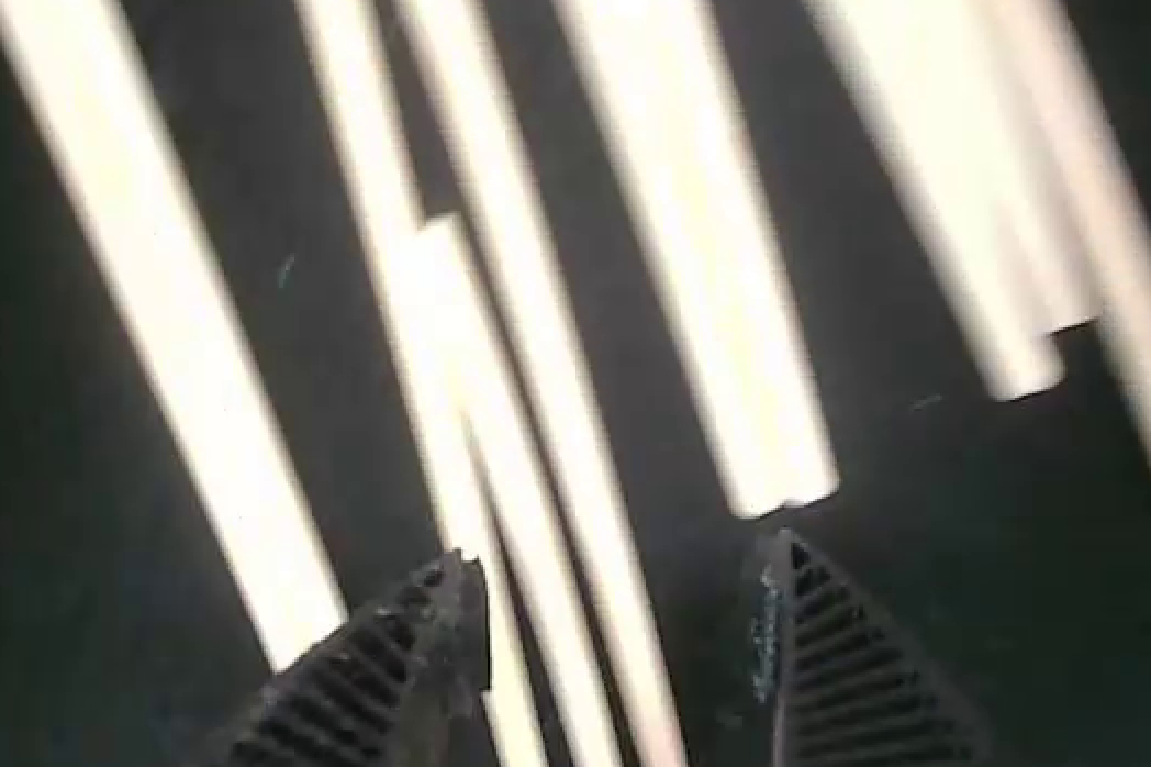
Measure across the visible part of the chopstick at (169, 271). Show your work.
Actual size ≈ 1.4 cm
Endpoints: (112, 296), (213, 253)
Size in pixels = √((213 - 112)² + (296 - 253)²) = 110 px
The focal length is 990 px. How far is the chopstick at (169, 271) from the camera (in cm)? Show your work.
Depth = focal length · actual size / size in pixels = 990 · 1.4 / 110 = 12.6 cm
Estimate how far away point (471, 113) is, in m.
0.125
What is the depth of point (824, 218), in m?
0.130
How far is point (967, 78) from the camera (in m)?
0.127
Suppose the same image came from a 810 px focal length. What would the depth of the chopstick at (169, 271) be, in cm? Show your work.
Depth = focal length · actual size / size in pixels = 810 · 1.4 / 110 = 10.3 cm
